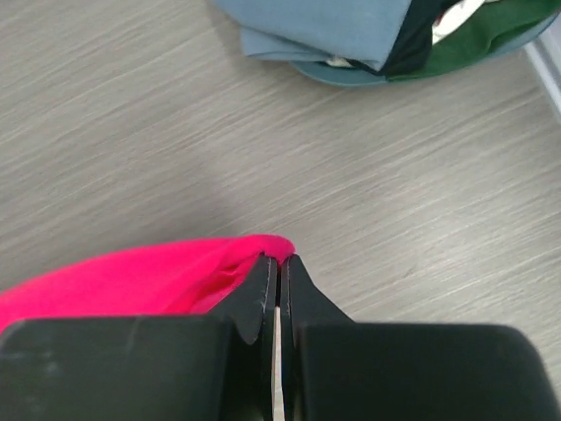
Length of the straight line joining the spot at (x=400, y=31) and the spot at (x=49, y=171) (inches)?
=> 15.0 in
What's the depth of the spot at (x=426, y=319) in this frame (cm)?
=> 35.8 cm
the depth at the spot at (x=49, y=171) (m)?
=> 0.425 m
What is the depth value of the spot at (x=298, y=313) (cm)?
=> 8.6 cm
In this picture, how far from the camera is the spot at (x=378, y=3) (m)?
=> 0.279 m
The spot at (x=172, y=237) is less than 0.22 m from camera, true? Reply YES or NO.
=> NO
